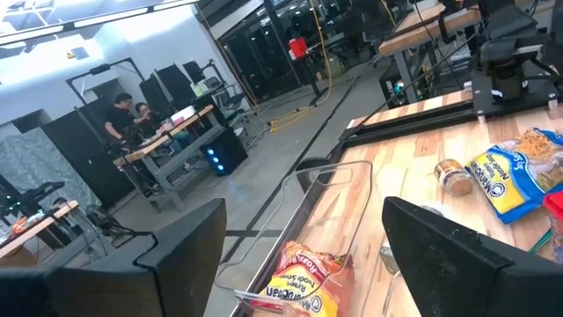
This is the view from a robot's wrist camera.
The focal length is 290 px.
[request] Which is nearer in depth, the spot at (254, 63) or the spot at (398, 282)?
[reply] The spot at (398, 282).
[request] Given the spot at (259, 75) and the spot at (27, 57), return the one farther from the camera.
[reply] The spot at (259, 75).
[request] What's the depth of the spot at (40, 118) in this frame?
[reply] 12.2 feet.
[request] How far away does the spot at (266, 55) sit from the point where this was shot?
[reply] 16.7 feet.
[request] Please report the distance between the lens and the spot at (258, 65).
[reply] 17.0 feet.
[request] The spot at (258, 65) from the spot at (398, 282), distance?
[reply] 17.1 feet.
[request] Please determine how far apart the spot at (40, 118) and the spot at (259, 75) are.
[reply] 10.9 feet.
